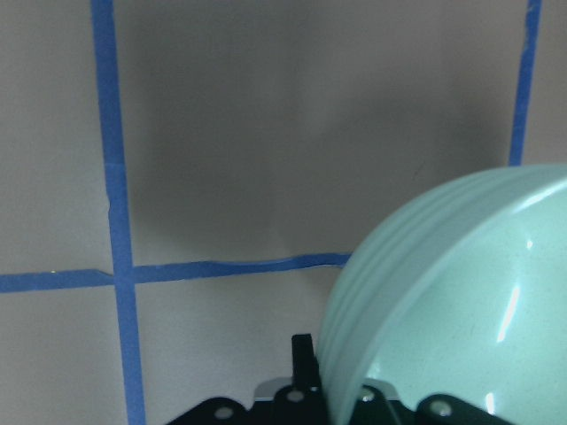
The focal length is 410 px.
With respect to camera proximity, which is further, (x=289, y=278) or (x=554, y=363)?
(x=289, y=278)

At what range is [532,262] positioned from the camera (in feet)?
0.59

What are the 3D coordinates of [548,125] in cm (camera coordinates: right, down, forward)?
(16.6, -5.5, 26.5)

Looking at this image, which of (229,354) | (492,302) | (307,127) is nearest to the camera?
(492,302)

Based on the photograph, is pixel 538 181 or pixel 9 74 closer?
pixel 538 181

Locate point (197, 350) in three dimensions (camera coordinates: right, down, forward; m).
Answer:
(-0.055, 0.081, 0.242)

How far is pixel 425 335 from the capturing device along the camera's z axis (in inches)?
7.14

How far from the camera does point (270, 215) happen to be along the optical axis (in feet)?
0.77

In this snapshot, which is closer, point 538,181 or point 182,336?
point 538,181

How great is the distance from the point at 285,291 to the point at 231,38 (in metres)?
0.14

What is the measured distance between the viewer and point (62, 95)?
0.632 ft

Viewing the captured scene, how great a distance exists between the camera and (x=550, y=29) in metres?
0.25

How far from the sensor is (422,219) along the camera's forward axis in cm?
12.7

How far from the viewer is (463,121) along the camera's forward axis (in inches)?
9.84

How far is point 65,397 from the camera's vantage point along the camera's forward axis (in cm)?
22.7

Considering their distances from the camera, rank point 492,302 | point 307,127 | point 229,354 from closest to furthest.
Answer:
point 492,302, point 307,127, point 229,354

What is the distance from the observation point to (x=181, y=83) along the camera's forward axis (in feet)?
0.67

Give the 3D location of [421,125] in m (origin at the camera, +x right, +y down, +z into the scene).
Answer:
(0.077, -0.051, 0.244)

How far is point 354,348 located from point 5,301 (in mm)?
186

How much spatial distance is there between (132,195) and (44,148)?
1.77 inches

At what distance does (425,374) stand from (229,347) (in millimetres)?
116

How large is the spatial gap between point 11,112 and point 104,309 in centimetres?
10.6

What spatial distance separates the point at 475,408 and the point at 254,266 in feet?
0.50
